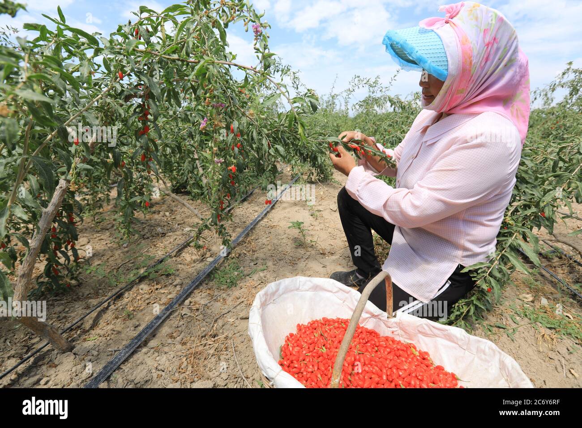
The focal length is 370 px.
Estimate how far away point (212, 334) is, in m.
1.127
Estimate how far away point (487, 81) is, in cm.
85.9
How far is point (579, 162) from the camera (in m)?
1.023
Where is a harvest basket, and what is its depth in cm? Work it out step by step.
Pixel: (402, 327)
Edges: (250, 309), (530, 381)
Span in the image = √((530 − 250)² + (381 − 309)²) = 289 px
Real span ≈ 69.1 cm
Distance from the camera = focal length × real span / span in the image = 370 × 69.1 / 289 = 88.5 cm
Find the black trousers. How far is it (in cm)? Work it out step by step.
Pixel: (371, 265)
Edges: (337, 208), (448, 312)
Span in the image = √((448 − 337)² + (312 − 208)²) = 152 px
Real span ≈ 50.6 cm
Distance from the camera = focal length × real span / span in the image = 370 × 50.6 / 152 = 123.2 cm
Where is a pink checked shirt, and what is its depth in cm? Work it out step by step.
Pixel: (442, 195)
Edges: (396, 284), (485, 113)
Span in the image = √((485 − 396)² + (284 − 113)²) = 193 px
Real span ≈ 49.1 cm
Distance from the camera = focal length × real span / span in the image = 370 × 49.1 / 193 = 94.1 cm
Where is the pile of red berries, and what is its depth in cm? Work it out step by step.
Pixel: (359, 358)
Edges: (280, 348), (457, 377)
Span in the image = √((457 − 280)² + (377 − 348)²) = 179 px
Real span ≈ 41.1 cm
Distance from the camera = focal length × real span / span in the image = 370 × 41.1 / 179 = 85.0 cm
